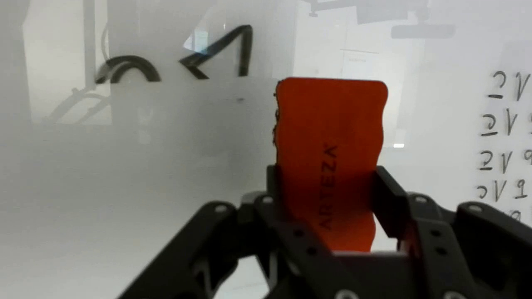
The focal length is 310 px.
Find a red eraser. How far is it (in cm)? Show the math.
Pixel: (330, 121)
Edge pixels: (276, 162), (376, 166)
Apparent span = √((376 − 276)² + (166 − 162)²) = 100 px
Actual span ≈ 5.0 cm
Distance from the camera = focal length × actual span / apparent span = 310 × 5.0 / 100 = 15.5 cm
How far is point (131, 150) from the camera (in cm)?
21.2
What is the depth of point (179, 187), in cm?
22.7
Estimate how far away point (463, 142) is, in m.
0.298
